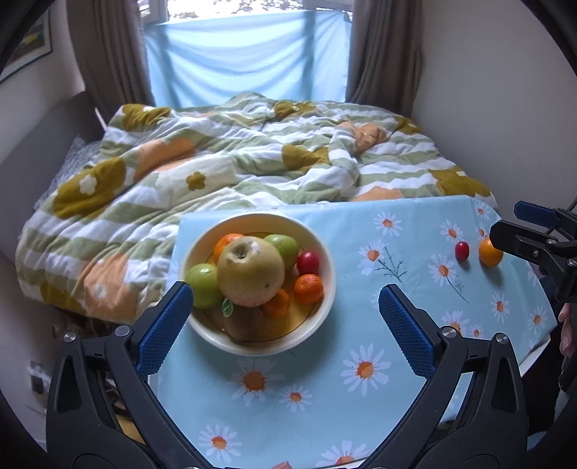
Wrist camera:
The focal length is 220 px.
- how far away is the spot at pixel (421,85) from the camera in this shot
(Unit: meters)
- 0.999 meters
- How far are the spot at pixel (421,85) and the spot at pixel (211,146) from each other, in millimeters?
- 1267 millimeters
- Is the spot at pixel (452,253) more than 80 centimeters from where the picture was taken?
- no
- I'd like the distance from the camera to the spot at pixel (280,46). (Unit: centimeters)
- 107.3 centimeters
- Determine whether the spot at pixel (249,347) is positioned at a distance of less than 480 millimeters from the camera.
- yes
